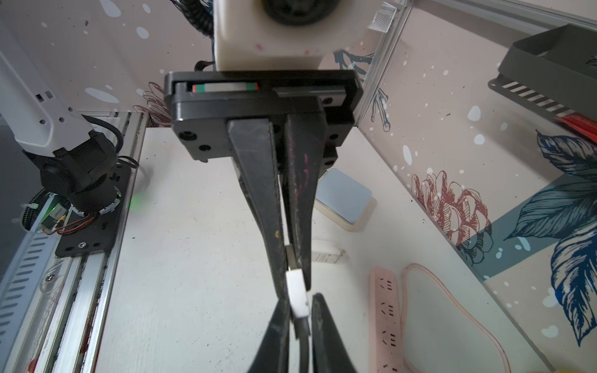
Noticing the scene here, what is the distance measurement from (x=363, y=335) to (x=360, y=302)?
0.163ft

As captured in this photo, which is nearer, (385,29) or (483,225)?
(483,225)

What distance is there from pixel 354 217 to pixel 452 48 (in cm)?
48.7

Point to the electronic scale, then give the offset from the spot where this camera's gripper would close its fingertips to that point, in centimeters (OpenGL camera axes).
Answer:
(344, 196), offset (11.0, 2.2, -42.4)

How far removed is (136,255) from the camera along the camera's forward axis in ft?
1.19

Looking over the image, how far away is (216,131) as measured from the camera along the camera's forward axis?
103mm

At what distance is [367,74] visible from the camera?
767mm

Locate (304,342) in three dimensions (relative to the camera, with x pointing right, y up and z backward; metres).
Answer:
(0.002, -0.058, -0.082)

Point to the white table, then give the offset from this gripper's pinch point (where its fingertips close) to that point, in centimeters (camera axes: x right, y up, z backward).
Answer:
(194, 258), offset (-19.3, -7.6, -28.7)

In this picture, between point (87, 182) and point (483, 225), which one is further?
point (483, 225)

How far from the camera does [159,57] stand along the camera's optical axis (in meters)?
0.54

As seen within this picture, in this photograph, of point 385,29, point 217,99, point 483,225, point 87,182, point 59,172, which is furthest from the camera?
point 385,29

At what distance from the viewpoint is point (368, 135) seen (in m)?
0.84

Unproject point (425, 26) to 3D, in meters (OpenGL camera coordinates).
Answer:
(0.359, 0.418, -0.594)

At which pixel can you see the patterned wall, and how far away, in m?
[451,145], 0.567 m

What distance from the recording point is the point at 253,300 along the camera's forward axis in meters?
0.36

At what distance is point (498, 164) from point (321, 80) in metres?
0.58

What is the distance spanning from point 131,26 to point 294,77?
0.61m

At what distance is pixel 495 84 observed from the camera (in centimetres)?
35.0

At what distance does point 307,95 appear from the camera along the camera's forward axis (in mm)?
107
